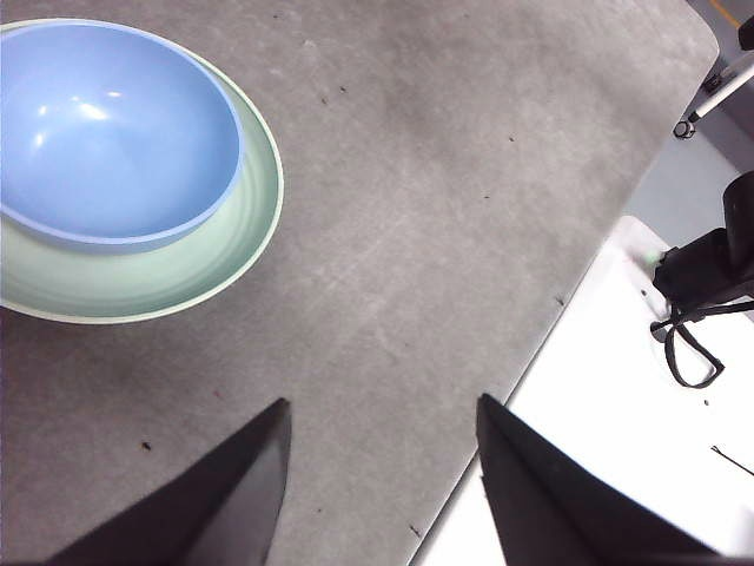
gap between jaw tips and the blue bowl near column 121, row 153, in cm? 26.5
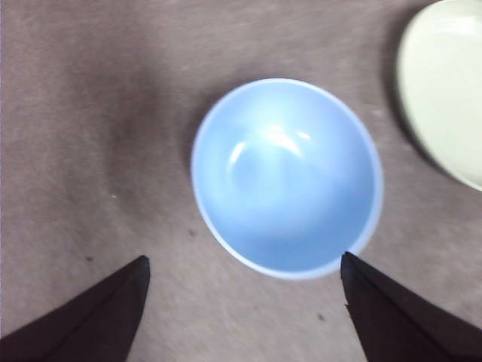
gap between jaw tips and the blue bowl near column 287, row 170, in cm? 16.5
